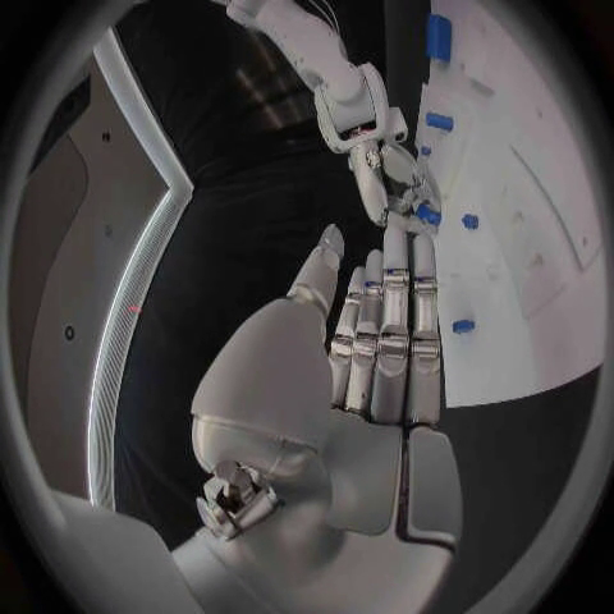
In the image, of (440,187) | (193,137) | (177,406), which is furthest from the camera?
(193,137)

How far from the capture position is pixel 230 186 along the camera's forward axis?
1.196m

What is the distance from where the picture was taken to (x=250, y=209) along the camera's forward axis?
1052mm

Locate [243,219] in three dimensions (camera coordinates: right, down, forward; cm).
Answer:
(-42.8, -45.5, 102.8)

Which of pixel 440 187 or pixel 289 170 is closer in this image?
pixel 440 187

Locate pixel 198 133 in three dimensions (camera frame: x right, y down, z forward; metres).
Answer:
(-0.892, -1.117, 0.961)

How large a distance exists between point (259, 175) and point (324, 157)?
0.513 meters

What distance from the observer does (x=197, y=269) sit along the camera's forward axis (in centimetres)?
94.6

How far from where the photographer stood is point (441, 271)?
215 mm

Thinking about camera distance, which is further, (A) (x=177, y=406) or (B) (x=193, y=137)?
(B) (x=193, y=137)

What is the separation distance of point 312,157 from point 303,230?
25.42 inches

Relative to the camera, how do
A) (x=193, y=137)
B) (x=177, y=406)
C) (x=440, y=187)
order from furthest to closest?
1. (x=193, y=137)
2. (x=177, y=406)
3. (x=440, y=187)

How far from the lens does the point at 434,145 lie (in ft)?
0.558

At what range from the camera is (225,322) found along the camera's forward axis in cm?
80.6

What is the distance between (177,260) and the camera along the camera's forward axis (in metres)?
1.008

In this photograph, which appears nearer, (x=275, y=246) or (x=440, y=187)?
(x=440, y=187)

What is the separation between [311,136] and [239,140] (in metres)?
0.559

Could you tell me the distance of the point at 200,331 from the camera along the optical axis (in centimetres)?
80.6

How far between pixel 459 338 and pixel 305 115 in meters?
1.359

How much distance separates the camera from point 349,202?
3.131ft

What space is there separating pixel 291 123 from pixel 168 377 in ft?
4.999

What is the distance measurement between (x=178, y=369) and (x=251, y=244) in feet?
2.237

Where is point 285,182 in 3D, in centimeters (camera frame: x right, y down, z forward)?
(-16.9, -70.0, 109.8)
